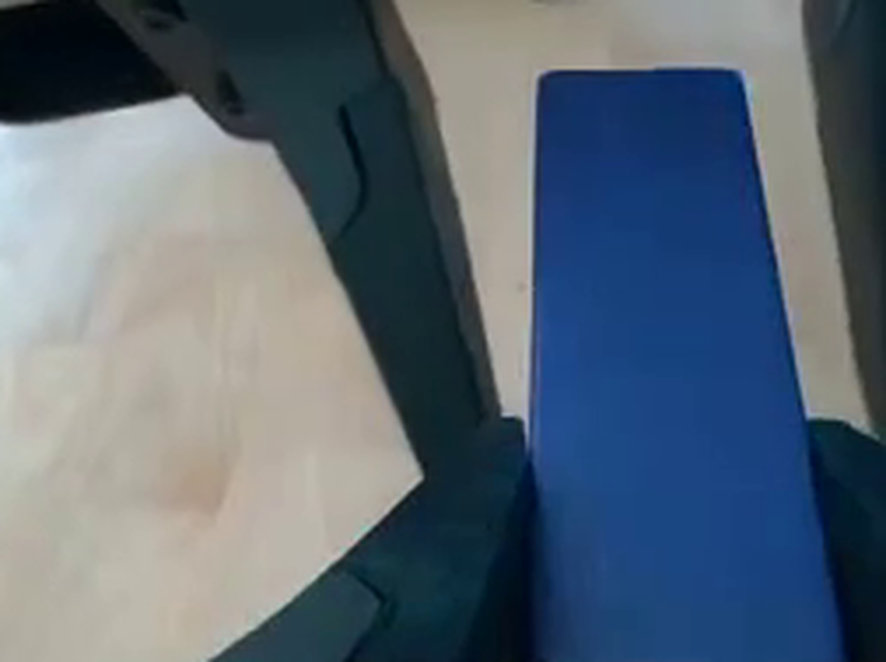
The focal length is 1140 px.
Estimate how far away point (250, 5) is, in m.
0.114
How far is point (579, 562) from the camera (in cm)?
9.0
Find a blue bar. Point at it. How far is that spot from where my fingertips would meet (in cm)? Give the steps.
Where the fingertips would meet: pixel (657, 492), depth ≈ 11.0 cm
Blue bar: pixel (681, 401), depth ≈ 10.0 cm
Ahead = object depth - fingertip depth = 10.0 - 11.0 = -1.0 cm
Right of the fingertips ≈ 0.1 cm
Down from the fingertips ≈ -1.0 cm
Total distance = √(ahead² + right² + down²) = √((-1.0)² + 0.1² + (-1.0)²) = 1.4 cm
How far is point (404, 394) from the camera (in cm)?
11.4
